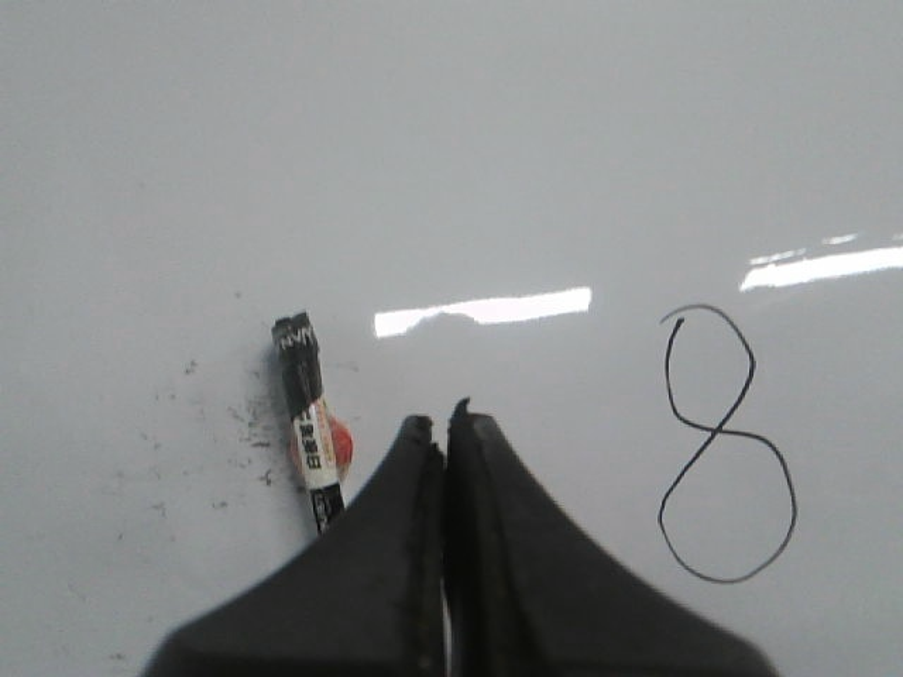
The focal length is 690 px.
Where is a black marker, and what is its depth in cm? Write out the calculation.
Position in the image: (292, 332)
Edge pixels: (292, 426), (327, 419)
Apparent size = sqrt((327 - 292)^2 + (426 - 419)^2) = 36 px
True size ≈ 1.6 cm
Distance from the camera = focal length * true size / apparent size = 690 * 1.6 / 36 = 30.7 cm
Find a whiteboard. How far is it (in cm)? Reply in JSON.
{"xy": [594, 168], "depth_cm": 38.6}
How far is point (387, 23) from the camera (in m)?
0.369
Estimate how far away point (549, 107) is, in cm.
38.3
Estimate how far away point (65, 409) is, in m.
0.330
